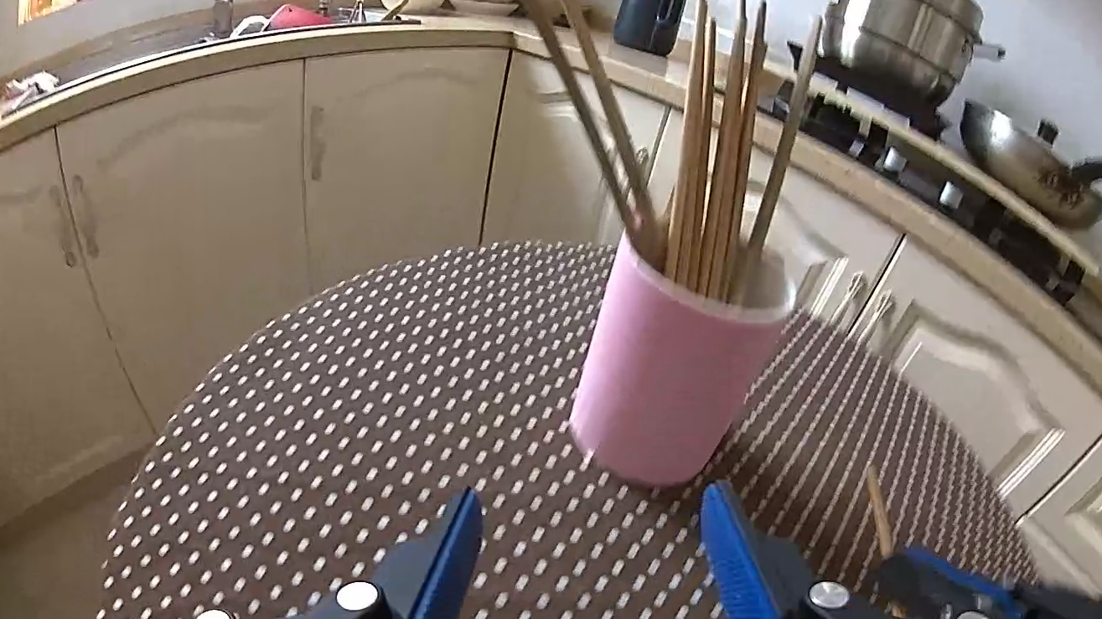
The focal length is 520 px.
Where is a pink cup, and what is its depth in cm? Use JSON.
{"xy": [670, 369], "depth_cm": 21.2}
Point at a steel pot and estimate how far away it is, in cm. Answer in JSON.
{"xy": [894, 22], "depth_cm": 59.3}
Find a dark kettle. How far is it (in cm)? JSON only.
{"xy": [648, 22], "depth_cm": 96.1}
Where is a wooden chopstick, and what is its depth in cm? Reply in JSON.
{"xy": [750, 256], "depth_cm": 24.0}
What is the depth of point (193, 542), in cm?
17.0
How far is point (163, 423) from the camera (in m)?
0.790
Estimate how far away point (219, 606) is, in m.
0.156
